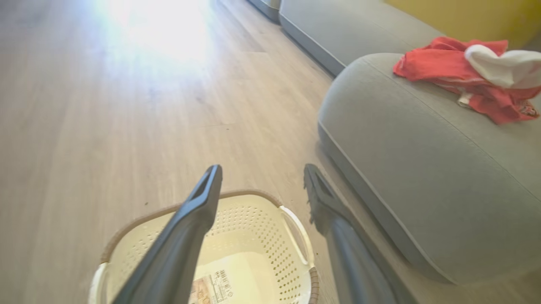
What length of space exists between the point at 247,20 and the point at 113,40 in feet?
3.288

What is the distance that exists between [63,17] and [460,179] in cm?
178.5

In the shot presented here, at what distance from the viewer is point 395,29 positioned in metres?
0.882

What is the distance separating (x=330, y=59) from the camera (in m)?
1.175

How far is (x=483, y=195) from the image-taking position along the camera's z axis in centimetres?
33.1

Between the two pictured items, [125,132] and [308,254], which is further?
[125,132]

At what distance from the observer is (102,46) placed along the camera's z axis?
3.073 ft

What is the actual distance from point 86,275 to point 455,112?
78.6cm

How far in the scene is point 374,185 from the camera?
519mm

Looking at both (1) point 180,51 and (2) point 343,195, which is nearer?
(2) point 343,195

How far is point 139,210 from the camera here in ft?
1.601

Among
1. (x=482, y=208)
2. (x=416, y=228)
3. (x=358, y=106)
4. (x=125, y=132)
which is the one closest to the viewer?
(x=482, y=208)

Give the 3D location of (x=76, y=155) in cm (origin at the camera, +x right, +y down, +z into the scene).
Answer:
(-52.1, 2.8, 54.7)

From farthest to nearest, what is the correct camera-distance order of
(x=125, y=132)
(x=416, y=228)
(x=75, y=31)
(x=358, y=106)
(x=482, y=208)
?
(x=75, y=31) → (x=125, y=132) → (x=358, y=106) → (x=416, y=228) → (x=482, y=208)

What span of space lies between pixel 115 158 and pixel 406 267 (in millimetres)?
839

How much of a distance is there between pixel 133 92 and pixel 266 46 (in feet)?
2.886

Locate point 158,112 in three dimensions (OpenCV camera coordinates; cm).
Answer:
(-38.6, -11.8, 72.7)

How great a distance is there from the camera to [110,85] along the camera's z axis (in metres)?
0.768

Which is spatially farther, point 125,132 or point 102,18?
point 102,18

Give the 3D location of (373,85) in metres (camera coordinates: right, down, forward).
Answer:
(0.259, -0.145, 0.499)

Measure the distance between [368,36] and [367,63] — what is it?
0.547 m

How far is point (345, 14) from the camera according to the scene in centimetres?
104.3

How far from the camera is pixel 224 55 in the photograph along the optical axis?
112.9cm
